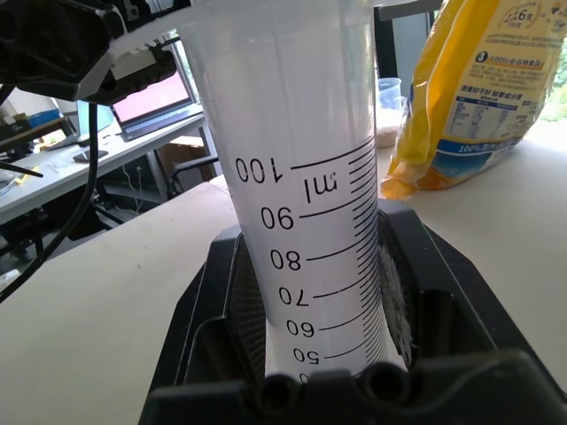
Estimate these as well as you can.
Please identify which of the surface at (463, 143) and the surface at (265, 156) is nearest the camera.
surface at (265, 156)
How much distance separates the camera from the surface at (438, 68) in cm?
30.5
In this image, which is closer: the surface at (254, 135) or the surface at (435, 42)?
surface at (254, 135)
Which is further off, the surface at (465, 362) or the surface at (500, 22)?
surface at (500, 22)
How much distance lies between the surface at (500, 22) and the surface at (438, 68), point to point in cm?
5.2
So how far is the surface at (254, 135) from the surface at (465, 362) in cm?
5.2
